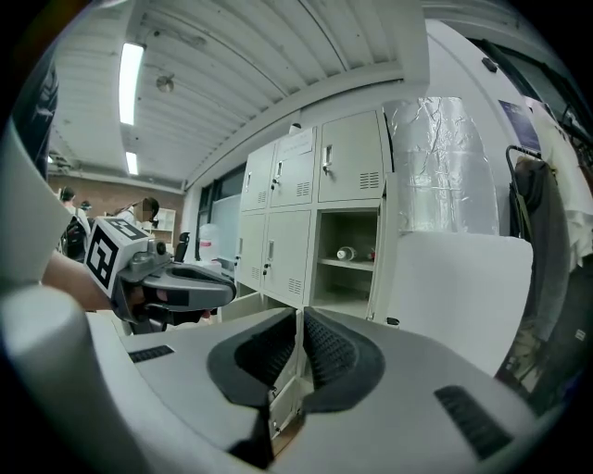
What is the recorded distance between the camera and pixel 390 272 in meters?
0.214

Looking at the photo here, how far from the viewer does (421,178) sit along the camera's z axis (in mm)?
419

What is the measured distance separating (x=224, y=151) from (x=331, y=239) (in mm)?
2672

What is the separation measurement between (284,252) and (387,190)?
0.536 m

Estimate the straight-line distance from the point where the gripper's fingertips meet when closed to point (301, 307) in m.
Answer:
0.568

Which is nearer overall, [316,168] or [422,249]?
[422,249]

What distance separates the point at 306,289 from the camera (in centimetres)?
59.9

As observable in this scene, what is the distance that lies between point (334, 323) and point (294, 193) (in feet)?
2.150

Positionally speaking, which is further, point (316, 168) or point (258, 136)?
point (258, 136)

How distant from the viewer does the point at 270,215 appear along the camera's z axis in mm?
762

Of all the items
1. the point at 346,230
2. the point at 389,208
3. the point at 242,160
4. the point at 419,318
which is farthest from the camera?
the point at 242,160

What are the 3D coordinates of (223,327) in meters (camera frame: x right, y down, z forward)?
(-0.043, 0.051, 0.067)

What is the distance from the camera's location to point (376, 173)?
1.493 feet

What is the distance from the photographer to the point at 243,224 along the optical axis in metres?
0.913

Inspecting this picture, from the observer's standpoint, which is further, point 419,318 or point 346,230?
point 346,230

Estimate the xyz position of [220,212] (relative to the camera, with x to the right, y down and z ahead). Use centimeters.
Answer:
(-176.0, -57.1, 288.9)

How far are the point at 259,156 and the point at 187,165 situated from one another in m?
3.575

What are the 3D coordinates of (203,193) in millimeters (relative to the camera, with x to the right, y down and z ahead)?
(-2911, -1375, 3715)

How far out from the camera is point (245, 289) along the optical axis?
97.0 centimetres

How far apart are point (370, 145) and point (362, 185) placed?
0.586 ft

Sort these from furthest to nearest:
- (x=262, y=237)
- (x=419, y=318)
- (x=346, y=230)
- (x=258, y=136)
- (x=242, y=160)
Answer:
1. (x=242, y=160)
2. (x=258, y=136)
3. (x=346, y=230)
4. (x=262, y=237)
5. (x=419, y=318)

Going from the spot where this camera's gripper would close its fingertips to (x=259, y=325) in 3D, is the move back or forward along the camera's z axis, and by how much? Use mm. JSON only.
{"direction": "back", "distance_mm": 30}

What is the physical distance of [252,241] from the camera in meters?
0.840

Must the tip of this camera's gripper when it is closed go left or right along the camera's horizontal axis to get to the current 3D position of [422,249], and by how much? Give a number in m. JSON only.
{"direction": "right", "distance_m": 0.360}

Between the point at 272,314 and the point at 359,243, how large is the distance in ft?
2.768

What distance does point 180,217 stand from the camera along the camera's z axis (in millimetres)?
3934

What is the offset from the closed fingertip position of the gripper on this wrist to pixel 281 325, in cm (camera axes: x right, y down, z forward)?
(-0.5, 0.7, -1.9)
